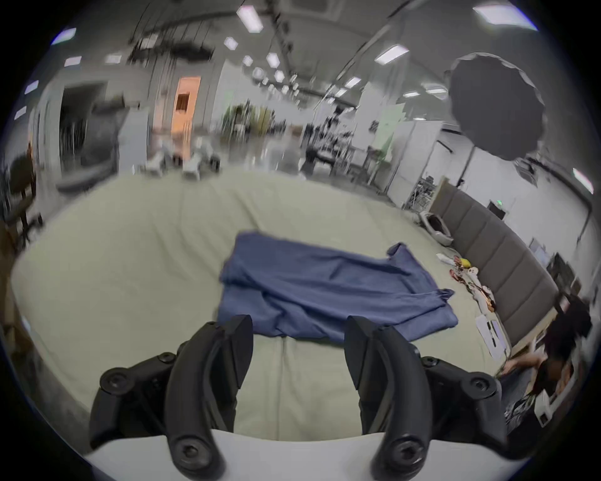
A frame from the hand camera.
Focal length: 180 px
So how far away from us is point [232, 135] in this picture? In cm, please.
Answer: 448.1 centimetres
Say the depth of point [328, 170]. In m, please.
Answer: 3.358 metres
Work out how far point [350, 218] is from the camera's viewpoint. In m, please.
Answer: 0.717 metres
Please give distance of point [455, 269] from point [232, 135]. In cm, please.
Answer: 580.1 centimetres
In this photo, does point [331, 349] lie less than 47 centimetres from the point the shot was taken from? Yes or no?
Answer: Yes
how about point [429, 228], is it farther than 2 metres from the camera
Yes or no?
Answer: No
